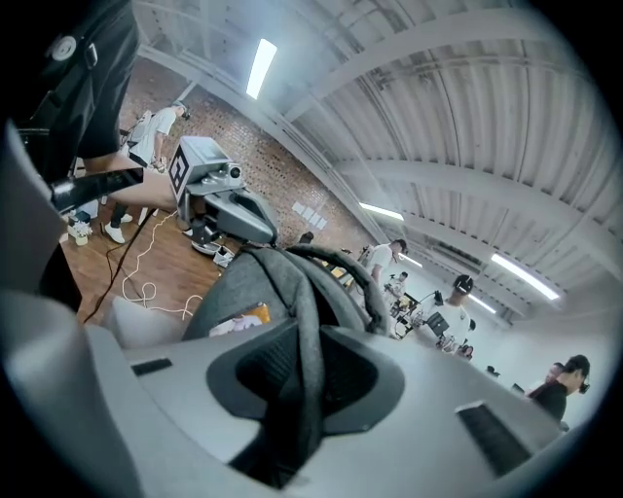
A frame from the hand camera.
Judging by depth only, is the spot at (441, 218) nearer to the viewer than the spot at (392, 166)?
no
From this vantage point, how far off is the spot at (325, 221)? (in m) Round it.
4.6
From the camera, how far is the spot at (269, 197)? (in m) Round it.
3.5
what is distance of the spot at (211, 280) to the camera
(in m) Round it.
1.7
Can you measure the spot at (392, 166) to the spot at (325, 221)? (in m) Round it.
2.7
